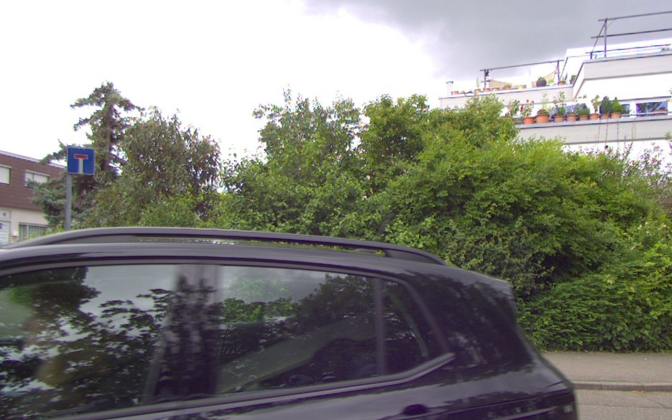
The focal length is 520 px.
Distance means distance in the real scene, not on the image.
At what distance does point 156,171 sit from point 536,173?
848 centimetres

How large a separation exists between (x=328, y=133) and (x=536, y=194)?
11.9 ft

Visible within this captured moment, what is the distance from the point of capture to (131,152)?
12.9 meters

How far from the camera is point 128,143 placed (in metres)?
11.8

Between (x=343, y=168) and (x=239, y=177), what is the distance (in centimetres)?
195

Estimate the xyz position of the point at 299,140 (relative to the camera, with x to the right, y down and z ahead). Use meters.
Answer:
(-0.80, -1.43, 11.35)

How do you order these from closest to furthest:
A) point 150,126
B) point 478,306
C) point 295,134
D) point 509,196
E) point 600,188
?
point 478,306 < point 509,196 < point 600,188 < point 295,134 < point 150,126

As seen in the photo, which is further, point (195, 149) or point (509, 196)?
point (195, 149)

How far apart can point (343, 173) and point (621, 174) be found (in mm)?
5670

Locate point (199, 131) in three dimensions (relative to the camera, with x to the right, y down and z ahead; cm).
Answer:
(-333, -182, 1272)

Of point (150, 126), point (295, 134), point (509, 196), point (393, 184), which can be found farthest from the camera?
point (150, 126)

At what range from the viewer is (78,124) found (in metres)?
22.1

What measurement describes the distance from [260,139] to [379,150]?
8.00ft

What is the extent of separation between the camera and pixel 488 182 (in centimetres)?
859

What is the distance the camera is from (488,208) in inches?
332

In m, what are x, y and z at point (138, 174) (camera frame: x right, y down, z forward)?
(-4.43, -0.76, 11.58)

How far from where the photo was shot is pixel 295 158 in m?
10.0

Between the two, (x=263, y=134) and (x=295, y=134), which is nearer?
(x=263, y=134)

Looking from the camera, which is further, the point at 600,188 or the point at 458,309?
the point at 600,188

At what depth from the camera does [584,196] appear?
32.3 feet

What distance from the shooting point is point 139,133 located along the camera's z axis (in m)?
11.7

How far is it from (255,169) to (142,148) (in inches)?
118

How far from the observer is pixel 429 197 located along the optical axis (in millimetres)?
8776
